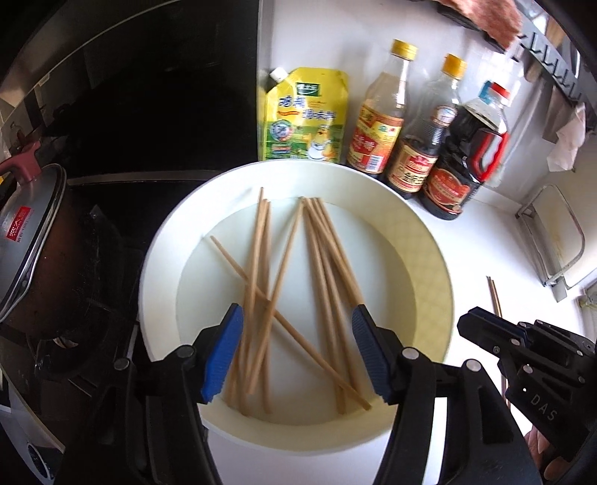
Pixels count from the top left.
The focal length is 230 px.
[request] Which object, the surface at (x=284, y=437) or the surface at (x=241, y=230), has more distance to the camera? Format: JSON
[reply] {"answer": "surface at (x=241, y=230)"}
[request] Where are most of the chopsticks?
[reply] In the white basin
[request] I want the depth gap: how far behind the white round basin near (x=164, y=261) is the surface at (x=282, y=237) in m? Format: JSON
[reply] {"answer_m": 0.071}
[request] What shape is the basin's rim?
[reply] Round
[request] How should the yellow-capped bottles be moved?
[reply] Grip each one firmly around its body and keep it upright so it doesn't tip or spill.
